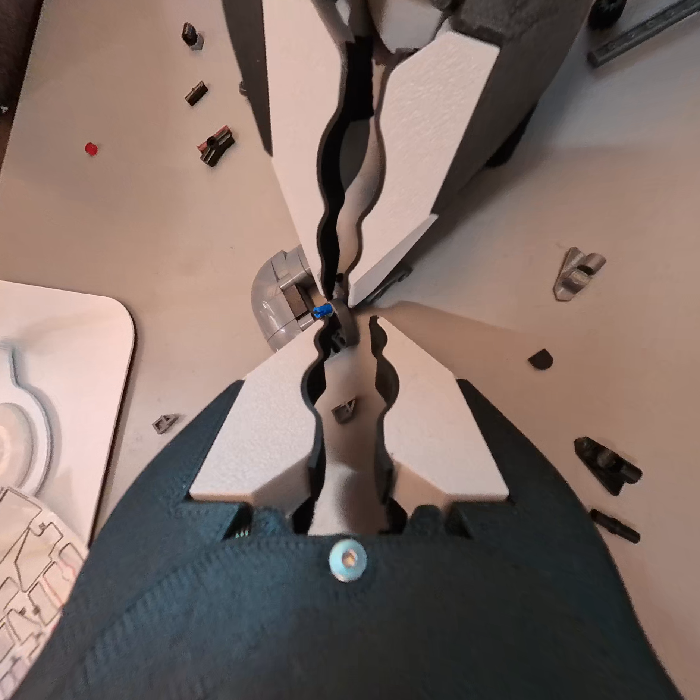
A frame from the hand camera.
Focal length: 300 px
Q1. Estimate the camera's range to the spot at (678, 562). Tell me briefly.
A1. The spot at (678, 562) is at a depth of 117 mm.

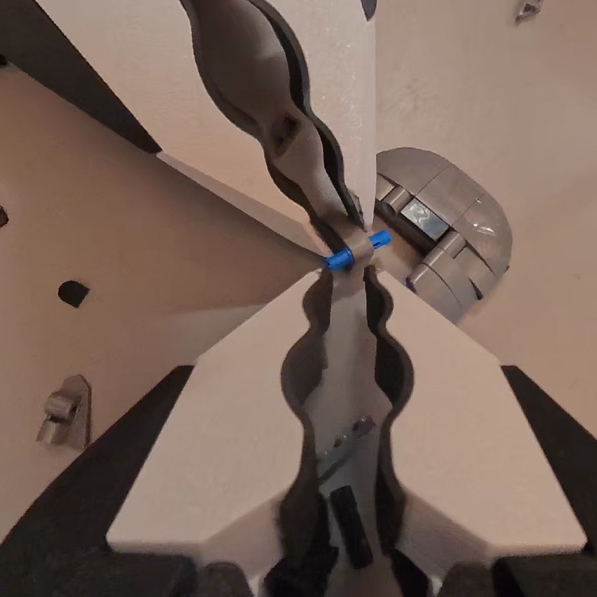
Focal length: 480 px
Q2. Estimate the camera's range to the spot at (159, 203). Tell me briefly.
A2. The spot at (159, 203) is at a depth of 181 mm.

